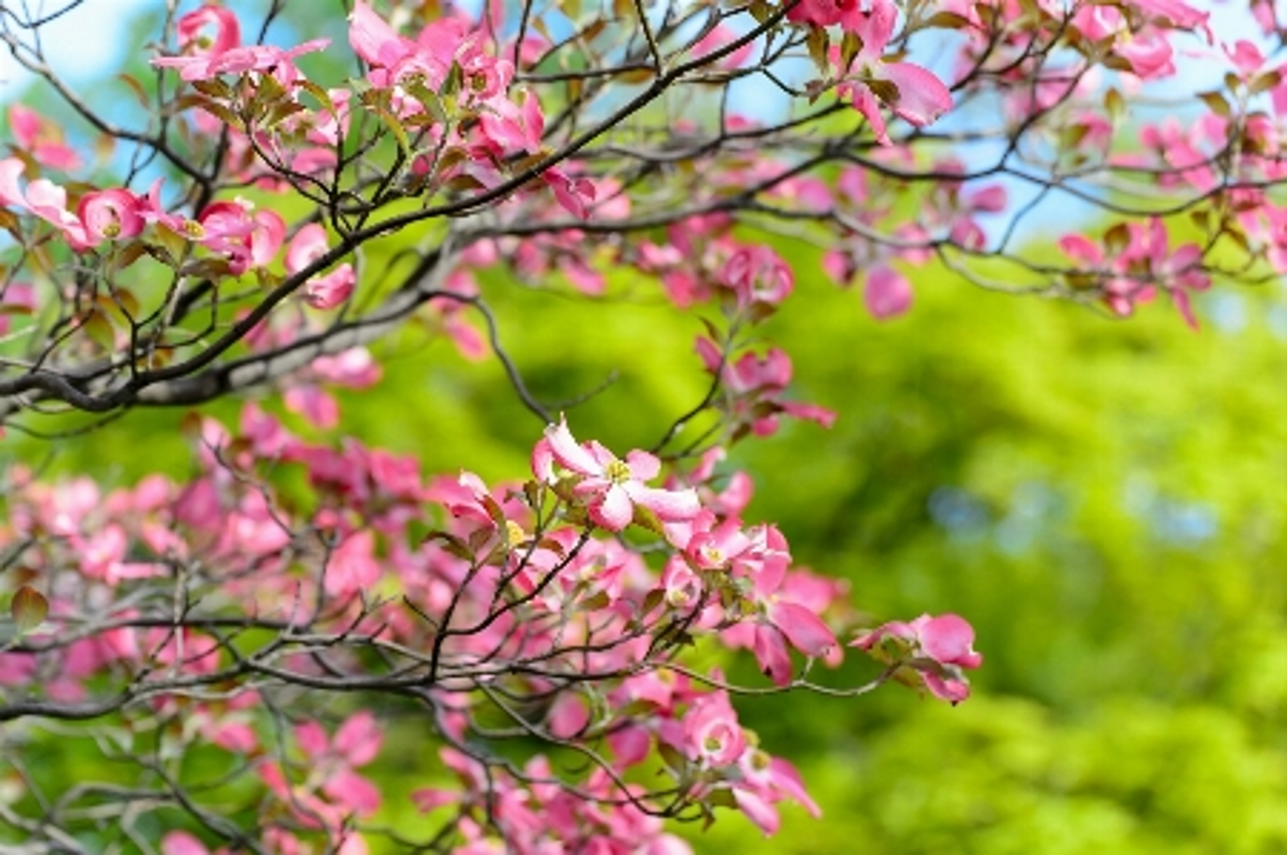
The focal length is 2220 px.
depth of the pink flower bunch at column 928, row 650
Tell me briefly.
=> About 1.25 meters.
whats closer to the camera point column 1, row 173 or the pink flower at column 613, row 481
Tell me briefly.
=> Looks like the pink flower at column 613, row 481.
What is the distance between point column 1, row 173 and the pink flower bunch at column 928, row 650, measured point to point? Tell me briefly.
=> Just about 0.59 meters.
Report the depth value at point column 1142, row 58. Tell me briefly.
=> 1.44 meters or so.
